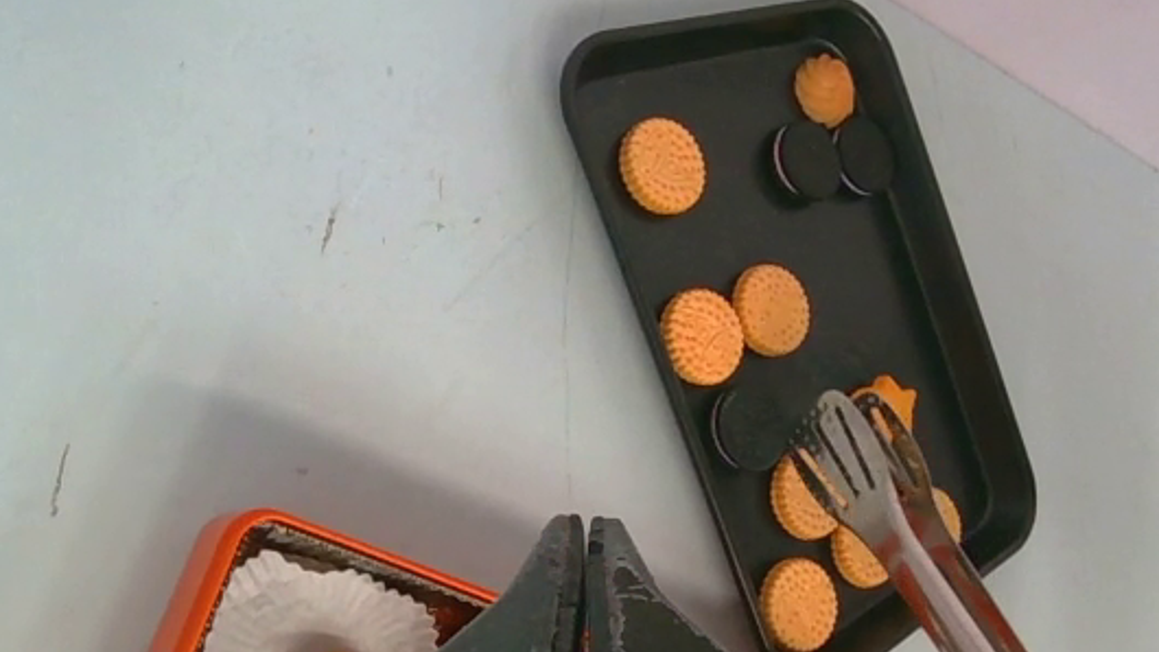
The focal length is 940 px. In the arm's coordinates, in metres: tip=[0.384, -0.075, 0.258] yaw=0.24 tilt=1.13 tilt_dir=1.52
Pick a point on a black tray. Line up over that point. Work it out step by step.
Black tray: at (696, 71)
Spot straight below the gripper: (258, 565)
Error right in the picture ≈ 0.211 m
Error up in the picture ≈ 0.261 m
Picture right, in the arm's axes = (cos(yaw), sin(yaw)) = (cos(0.24), sin(0.24)) = (0.971, 0.238)
Picture up, in the arm's axes = (-sin(yaw), cos(yaw)) = (-0.238, 0.971)
Move = error right · picture right + error up · picture up = 0.211 · (0.971, 0.238) + 0.261 · (-0.238, 0.971) = (0.143, 0.304) m
Goal = tip + move = (0.384, -0.075) + (0.143, 0.304) = (0.527, 0.229) m
Length of the move = √(0.143² + 0.304²) = 0.336 m
Already lined up (within 0.02 m)? 0.336 ≥ 0.02, so no
